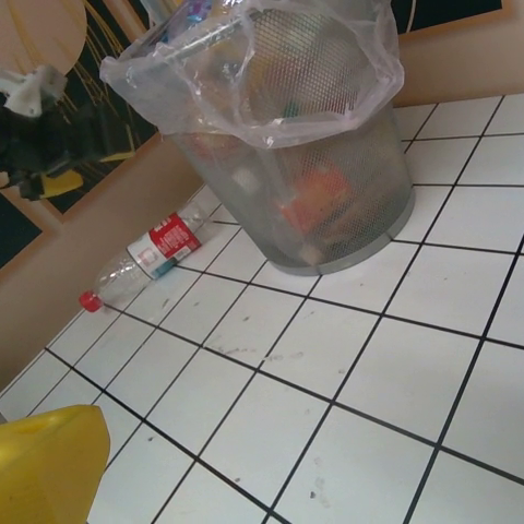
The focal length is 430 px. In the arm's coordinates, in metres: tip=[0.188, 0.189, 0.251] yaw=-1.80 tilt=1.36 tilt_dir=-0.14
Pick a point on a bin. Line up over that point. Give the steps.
Bin: pixel (277, 109)
Spot straight below the gripper: below the image
Gap right in the image ≈ -0.038 m
Gap up in the image ≈ 0.296 m
Image right, in the arm's axes = (cos(yaw), sin(yaw)) = (cos(-1.80), sin(-1.80)) = (-0.227, -0.974)
Image up, in the arm's axes = (-sin(yaw), cos(yaw)) = (0.974, -0.227)
Move = gap right × image right + gap up × image up = -0.038 × (-0.227, -0.974) + 0.296 × (0.974, -0.227) = (0.297, -0.030) m
Target = tip + move = (0.188, 0.189) + (0.297, -0.030) = (0.485, 0.159) m
Distance to move = √(0.297² + (-0.030)²) = 0.299 m
Lined up before the move (within 0.02 m)? 0.299 ≥ 0.02, so no
